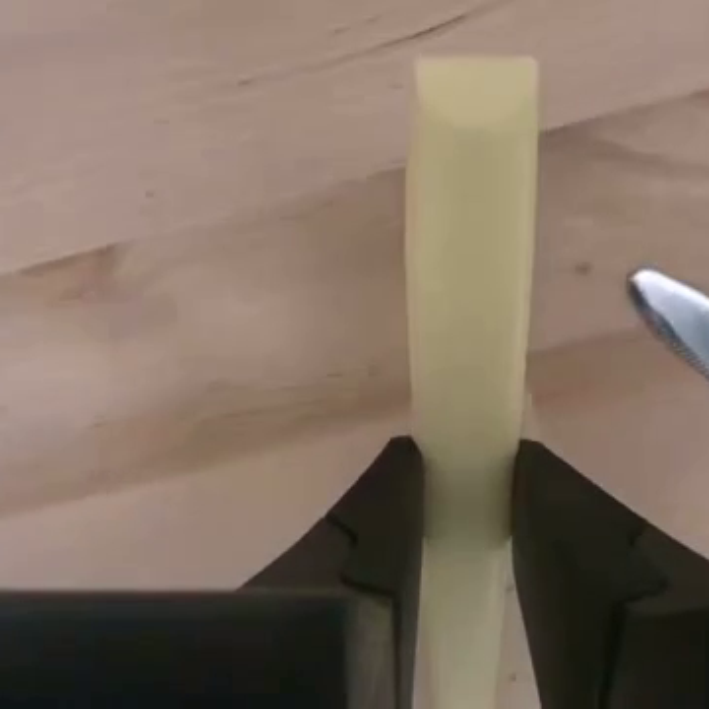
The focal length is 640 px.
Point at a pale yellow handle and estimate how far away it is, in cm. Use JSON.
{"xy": [475, 128], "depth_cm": 8.8}
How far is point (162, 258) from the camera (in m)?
0.134
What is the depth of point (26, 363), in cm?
13.4
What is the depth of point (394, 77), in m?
0.133
